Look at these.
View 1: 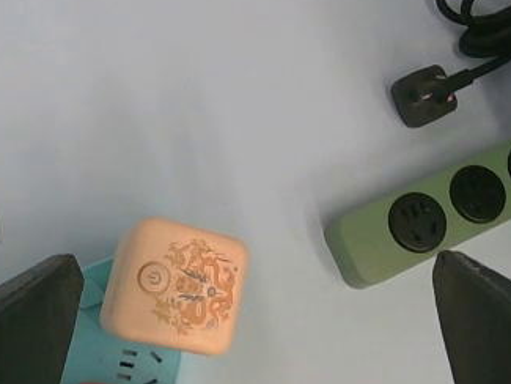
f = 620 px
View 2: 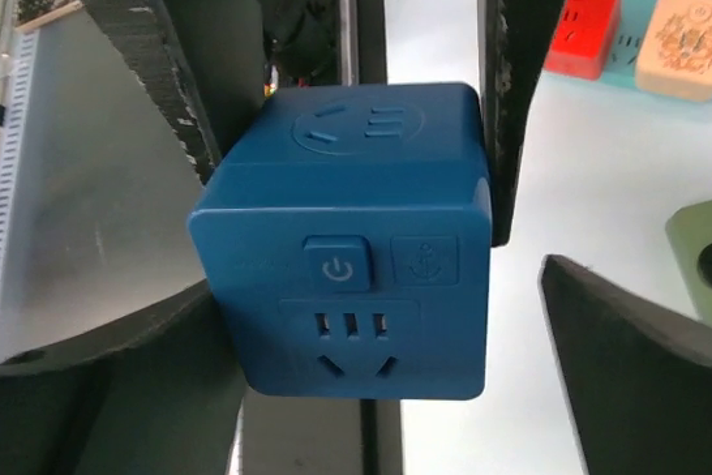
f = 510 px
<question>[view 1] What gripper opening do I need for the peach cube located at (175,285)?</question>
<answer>6.1 cm.</answer>
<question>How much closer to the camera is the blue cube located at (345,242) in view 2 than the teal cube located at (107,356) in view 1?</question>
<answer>21.1 cm.</answer>
